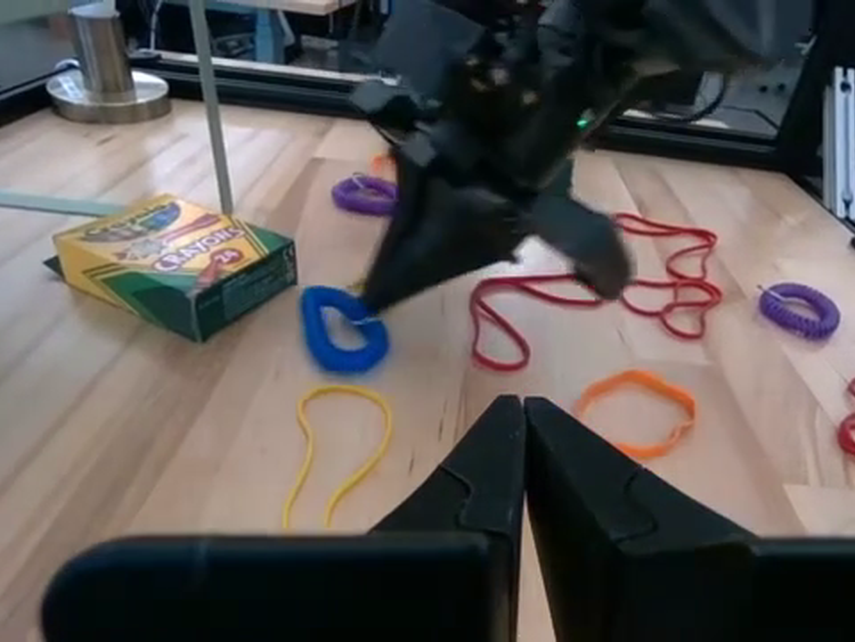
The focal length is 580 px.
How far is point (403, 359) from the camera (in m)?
0.287
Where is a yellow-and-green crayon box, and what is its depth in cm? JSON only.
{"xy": [175, 261], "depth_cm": 28.1}
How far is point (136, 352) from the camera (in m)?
0.268
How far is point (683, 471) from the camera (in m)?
0.246
